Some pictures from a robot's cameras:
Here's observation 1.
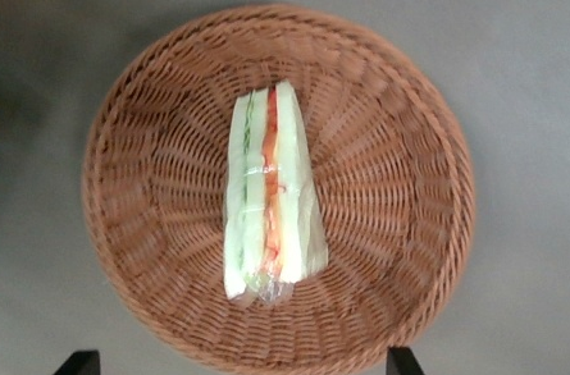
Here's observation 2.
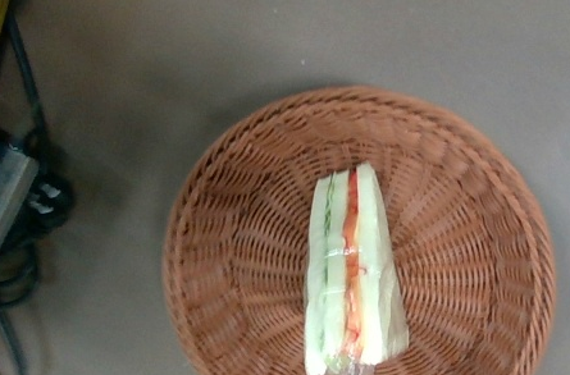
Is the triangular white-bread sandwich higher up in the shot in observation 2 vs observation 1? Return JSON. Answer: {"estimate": "no"}
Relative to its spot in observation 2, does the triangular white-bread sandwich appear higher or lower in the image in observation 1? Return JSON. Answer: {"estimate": "higher"}
